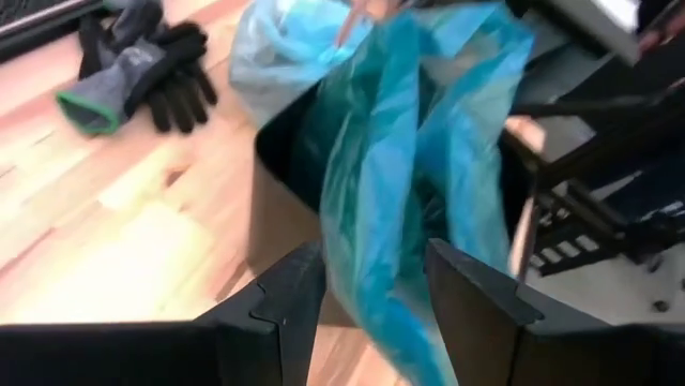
**Next target the thin blue plastic bag located at (402, 123): what gripper-frame move gets the fingertips there?
Options: right by 0.7 inches, up by 1.2 inches, forward by 3.2 inches | right by 0.7 inches, down by 1.2 inches, forward by 3.2 inches**
right by 0.7 inches, up by 1.2 inches, forward by 3.2 inches

